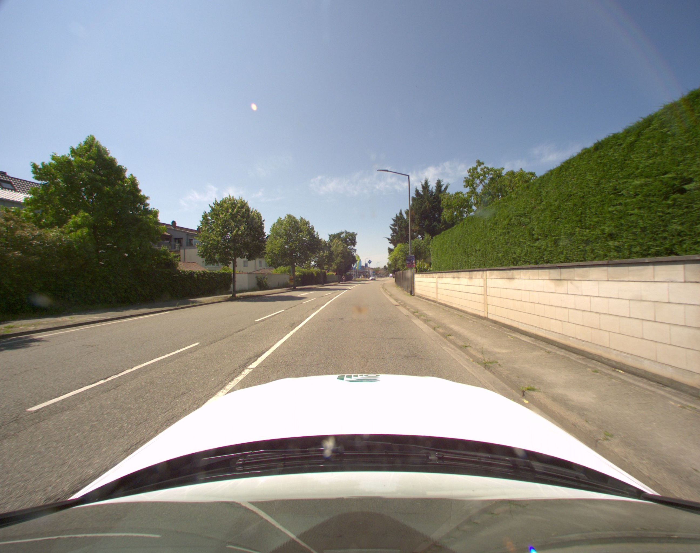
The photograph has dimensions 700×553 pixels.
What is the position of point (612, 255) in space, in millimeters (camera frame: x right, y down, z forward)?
(4497, -334, 4576)

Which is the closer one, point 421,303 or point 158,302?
point 421,303

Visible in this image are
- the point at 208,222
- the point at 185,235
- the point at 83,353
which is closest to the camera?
the point at 83,353

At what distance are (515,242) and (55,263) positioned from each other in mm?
18549

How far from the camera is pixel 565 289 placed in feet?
15.5

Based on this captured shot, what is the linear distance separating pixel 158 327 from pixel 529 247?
10961mm

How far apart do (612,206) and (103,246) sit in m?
21.1

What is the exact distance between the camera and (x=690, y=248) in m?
3.48

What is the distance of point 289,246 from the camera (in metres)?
28.4

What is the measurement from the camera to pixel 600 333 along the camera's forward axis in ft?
13.3

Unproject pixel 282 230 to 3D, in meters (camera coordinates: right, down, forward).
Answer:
(-8.20, -4.94, 29.50)

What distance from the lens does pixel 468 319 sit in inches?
318

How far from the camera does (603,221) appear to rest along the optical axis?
4.69m

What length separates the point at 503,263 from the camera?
807cm

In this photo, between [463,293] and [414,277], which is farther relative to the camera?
[414,277]

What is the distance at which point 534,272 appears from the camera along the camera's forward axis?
554 cm

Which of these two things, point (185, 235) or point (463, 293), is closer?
point (463, 293)

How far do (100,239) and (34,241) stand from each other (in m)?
3.29

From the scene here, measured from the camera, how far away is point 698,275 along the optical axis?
9.32ft

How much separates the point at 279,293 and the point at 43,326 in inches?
599

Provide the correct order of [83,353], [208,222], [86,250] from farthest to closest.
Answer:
[208,222] → [86,250] → [83,353]

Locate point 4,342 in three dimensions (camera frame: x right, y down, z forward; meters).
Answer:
(-8.75, 1.67, 6.53)

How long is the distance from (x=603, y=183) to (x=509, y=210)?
3.00 metres
